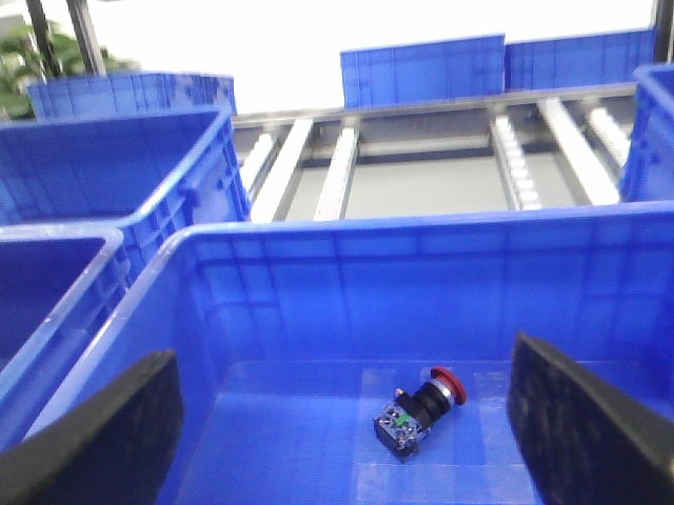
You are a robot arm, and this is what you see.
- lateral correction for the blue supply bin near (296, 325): Left
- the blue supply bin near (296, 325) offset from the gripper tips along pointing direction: 34.0 cm
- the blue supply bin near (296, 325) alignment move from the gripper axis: Left 4.2 cm, down 18.1 cm
